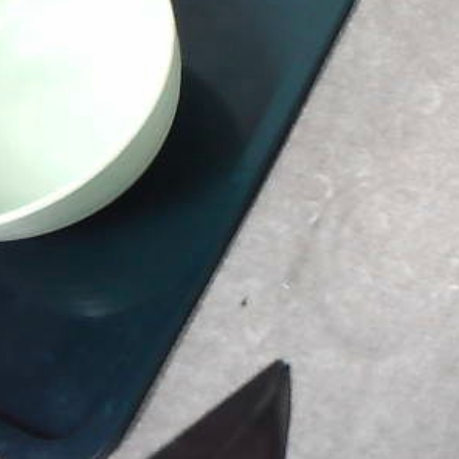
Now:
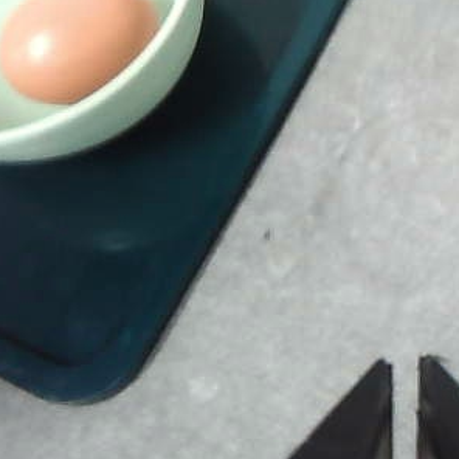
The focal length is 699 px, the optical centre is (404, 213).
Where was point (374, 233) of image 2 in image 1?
[347, 298]
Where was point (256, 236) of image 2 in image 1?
[233, 304]
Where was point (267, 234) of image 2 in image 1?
[244, 302]
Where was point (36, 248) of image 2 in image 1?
[18, 322]
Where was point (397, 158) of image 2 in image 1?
[368, 225]
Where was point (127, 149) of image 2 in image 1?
[107, 222]
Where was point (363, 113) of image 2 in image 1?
[335, 182]
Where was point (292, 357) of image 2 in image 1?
hidden
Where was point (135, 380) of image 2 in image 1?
[116, 450]
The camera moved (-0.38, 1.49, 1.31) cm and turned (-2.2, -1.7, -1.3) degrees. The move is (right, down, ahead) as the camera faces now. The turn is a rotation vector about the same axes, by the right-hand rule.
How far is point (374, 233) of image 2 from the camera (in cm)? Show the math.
Match in image 1: (347, 298)
Lens distortion: small
Corrected for the turn = (347, 298) rotated by (2.2, 1.7, 1.3) degrees = (366, 270)
Parallax in y = 270 − 233 = 37 px
Pixels from centre = 270 − 213 = 57 px
Depth = (focal length × move down − pixels from centre × move ahead) ÷ parallax = (699 × 1.49 − 57 × 1.31) ÷ 37 = (1041.51 − 74.67) ÷ 37 = 966.84 ÷ 37 = 26.1 cm
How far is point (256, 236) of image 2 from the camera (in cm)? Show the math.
Match in image 1: (233, 304)
Lens distortion: small
Corrected for the turn = (233, 304) rotated by (2.2, 1.7, 1.3) degrees = (254, 273)
Parallax in y = 273 − 236 = 37 px
Pixels from centre = 273 − 213 = 60 px
Depth = (focal length × move down − pixels from centre × move ahead) ÷ parallax = (699 × 1.49 − 60 × 1.31) ÷ 37 = (1041.51 − 78.6) ÷ 37 = 962.91 ÷ 37 = 26.0 cm
